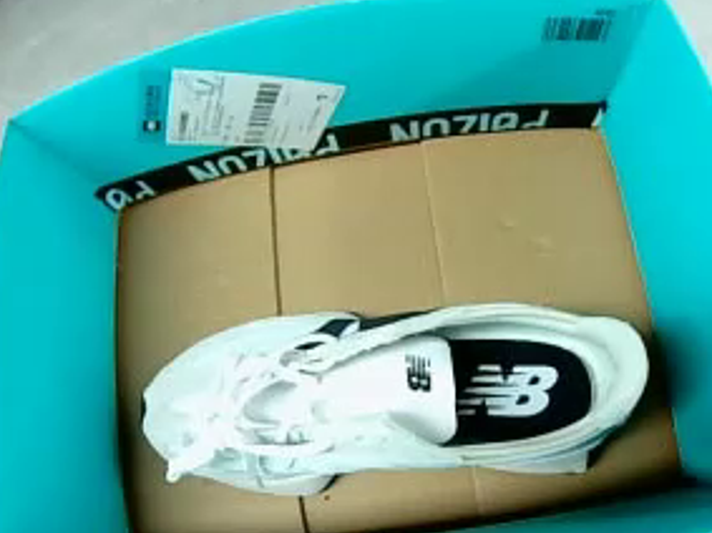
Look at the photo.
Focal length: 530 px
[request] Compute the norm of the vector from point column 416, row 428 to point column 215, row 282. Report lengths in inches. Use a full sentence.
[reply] Between point column 416, row 428 and point column 215, row 282, the distance is 8.2 in.
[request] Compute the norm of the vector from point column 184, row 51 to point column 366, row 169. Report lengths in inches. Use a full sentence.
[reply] Between point column 184, row 51 and point column 366, row 169, the distance is 6.6 in.
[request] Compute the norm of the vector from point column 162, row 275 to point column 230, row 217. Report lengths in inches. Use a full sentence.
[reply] Between point column 162, row 275 and point column 230, row 217, the distance is 2.7 in.
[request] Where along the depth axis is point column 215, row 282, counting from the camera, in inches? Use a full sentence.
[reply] The estimated depth of point column 215, row 282 from the camera is 15.1 in.
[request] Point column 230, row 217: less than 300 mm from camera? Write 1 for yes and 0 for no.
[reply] 0
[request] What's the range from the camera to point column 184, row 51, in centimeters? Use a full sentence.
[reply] Relative to the camera, point column 184, row 51 sits at a depth of 27.7 cm.
